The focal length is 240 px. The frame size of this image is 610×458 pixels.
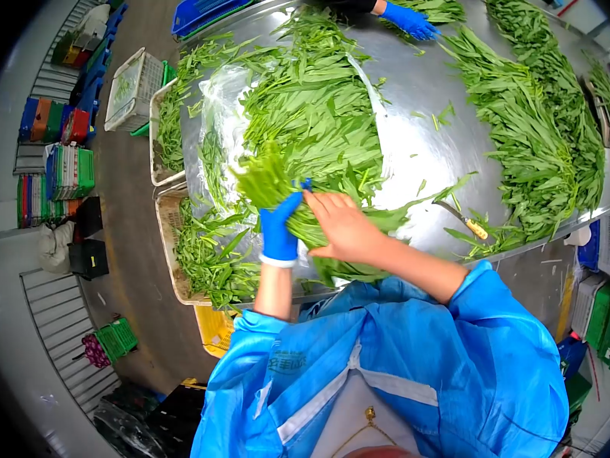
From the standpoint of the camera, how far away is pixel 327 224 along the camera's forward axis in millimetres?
376

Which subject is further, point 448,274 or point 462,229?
point 462,229

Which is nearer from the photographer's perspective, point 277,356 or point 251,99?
point 277,356

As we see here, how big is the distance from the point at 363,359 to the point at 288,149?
0.53m

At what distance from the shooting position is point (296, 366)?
0.814 feet

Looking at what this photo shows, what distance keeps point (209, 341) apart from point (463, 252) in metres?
1.55

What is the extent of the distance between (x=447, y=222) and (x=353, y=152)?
326 mm

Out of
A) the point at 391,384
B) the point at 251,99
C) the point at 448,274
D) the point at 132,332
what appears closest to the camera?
the point at 391,384

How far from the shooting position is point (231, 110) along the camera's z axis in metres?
0.66

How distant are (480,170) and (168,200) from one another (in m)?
1.31

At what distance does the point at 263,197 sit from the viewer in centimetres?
34.2

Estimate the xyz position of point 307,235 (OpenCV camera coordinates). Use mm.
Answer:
(5, 11, 403)

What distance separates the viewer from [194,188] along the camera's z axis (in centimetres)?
72.8

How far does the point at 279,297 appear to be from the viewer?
39.4 cm

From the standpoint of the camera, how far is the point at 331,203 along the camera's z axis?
389 mm

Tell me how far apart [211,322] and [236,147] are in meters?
1.20

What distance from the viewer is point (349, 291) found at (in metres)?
0.45

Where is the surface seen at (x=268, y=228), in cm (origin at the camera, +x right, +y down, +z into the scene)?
(-5.9, -0.1, 37.8)

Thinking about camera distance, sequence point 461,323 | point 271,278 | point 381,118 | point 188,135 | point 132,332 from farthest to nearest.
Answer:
point 132,332 → point 188,135 → point 381,118 → point 271,278 → point 461,323

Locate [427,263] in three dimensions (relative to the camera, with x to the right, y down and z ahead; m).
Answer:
(0.184, 0.053, 0.319)

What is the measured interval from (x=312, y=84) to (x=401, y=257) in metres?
0.52

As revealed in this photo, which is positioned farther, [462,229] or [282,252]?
[462,229]

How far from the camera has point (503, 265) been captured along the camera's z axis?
3.608 ft
